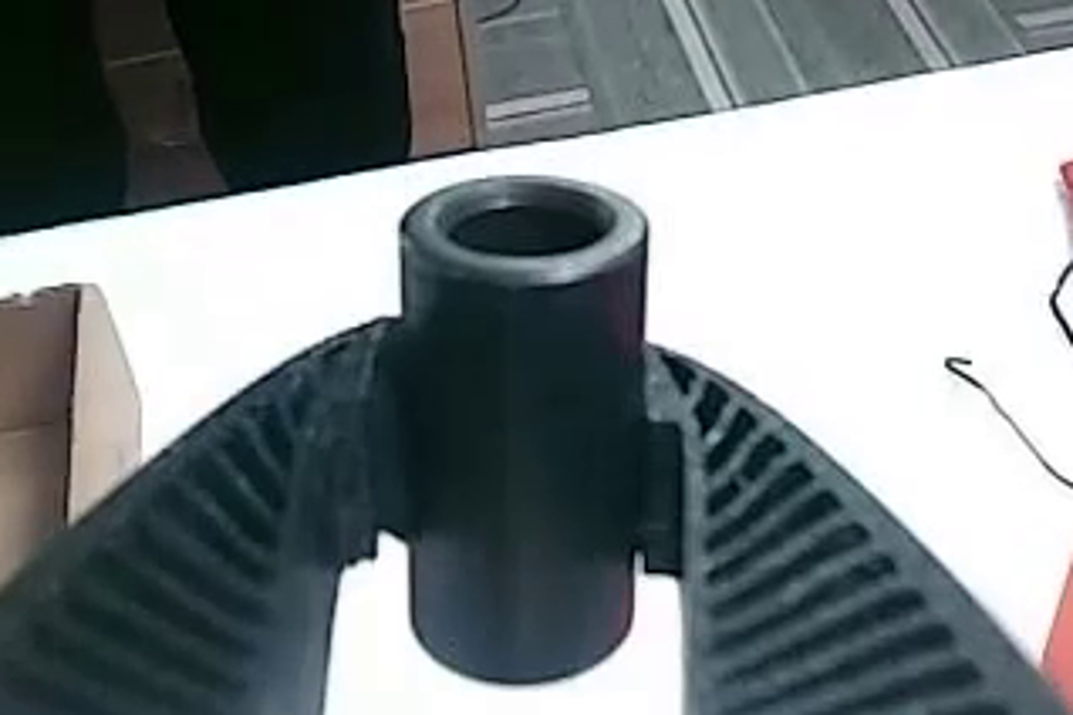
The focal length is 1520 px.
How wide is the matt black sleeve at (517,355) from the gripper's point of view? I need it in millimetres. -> 21
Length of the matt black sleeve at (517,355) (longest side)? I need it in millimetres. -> 48
